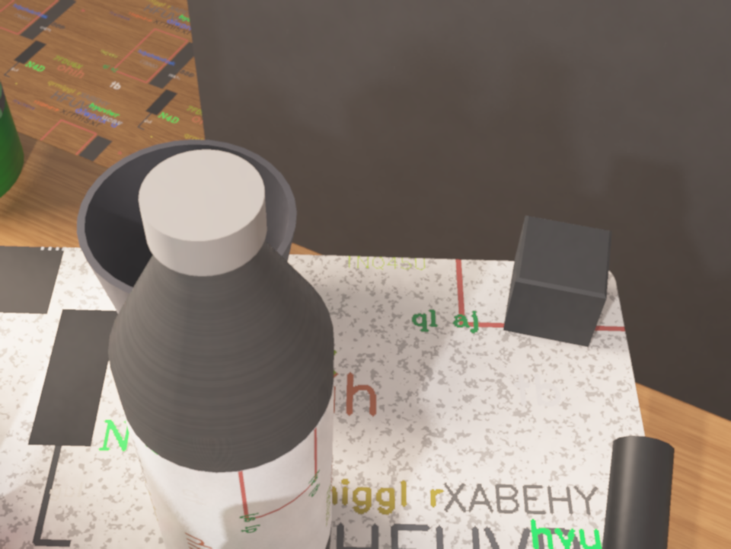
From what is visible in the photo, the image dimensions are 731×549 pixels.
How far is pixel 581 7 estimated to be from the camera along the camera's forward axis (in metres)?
0.709

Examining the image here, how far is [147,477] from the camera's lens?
0.307 m

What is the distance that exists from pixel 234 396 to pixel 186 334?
0.072ft

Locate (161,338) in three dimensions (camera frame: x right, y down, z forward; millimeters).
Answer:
(-53, 17, 253)

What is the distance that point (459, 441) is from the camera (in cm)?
42.3

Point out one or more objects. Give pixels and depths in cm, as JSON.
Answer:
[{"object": "bottle", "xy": [225, 367], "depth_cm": 25.3}]

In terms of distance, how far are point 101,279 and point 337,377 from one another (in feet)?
0.395

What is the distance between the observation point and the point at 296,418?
0.272m

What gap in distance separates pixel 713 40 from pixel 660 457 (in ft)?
1.421

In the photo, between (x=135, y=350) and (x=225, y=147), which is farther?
(x=225, y=147)

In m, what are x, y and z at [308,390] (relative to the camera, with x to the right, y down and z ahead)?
(-0.016, 0.032, 0.270)

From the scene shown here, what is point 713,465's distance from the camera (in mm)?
420

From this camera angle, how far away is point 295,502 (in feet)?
1.018

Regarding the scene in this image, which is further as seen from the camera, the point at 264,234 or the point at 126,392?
the point at 126,392

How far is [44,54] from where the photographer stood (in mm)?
1850

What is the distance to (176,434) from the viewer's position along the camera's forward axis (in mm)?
263

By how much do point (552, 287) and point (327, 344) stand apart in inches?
6.96

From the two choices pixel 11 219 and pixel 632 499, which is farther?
pixel 11 219
